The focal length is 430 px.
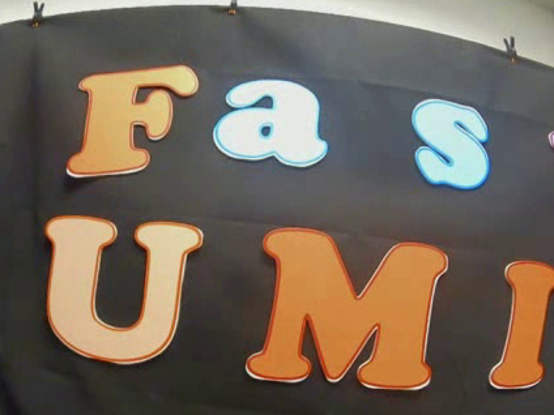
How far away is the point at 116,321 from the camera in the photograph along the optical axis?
2.221ft

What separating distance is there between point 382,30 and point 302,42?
0.210m

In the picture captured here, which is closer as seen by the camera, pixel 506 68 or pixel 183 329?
pixel 183 329

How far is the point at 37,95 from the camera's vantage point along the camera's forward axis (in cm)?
83.1

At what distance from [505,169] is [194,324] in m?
0.715

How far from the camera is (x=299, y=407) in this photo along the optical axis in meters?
0.652

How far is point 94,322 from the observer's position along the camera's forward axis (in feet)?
2.208

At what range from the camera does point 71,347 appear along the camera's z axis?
0.658 m

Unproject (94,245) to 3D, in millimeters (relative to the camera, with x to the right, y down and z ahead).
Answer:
(-335, 76, 716)

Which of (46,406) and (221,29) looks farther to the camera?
(221,29)

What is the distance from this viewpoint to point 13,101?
0.807 metres

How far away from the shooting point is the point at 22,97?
2.696ft

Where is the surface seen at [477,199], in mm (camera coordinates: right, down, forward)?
(397, -33, 758)

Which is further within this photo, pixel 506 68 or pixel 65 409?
pixel 506 68

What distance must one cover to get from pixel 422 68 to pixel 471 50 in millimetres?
195

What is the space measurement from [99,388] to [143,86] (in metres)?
0.707

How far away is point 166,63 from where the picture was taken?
862 millimetres

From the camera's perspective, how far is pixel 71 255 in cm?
71.0

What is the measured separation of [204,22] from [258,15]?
0.129m

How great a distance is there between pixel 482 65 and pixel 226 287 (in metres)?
0.850

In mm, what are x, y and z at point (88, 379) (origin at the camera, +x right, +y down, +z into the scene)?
(-338, 355, 646)
